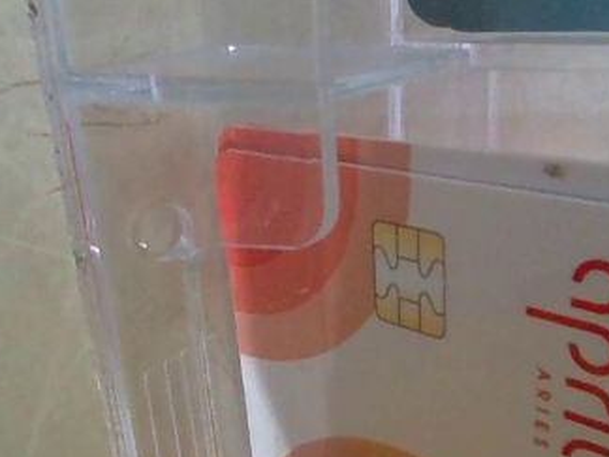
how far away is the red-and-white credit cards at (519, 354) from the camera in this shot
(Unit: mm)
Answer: 65
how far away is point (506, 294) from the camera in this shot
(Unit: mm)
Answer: 64
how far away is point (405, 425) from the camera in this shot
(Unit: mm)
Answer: 77
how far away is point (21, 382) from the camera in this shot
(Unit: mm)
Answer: 77
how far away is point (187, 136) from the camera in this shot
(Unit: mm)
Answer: 81
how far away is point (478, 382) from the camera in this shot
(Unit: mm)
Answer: 69
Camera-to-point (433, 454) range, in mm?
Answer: 75
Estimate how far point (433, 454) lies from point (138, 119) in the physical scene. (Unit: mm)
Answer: 47
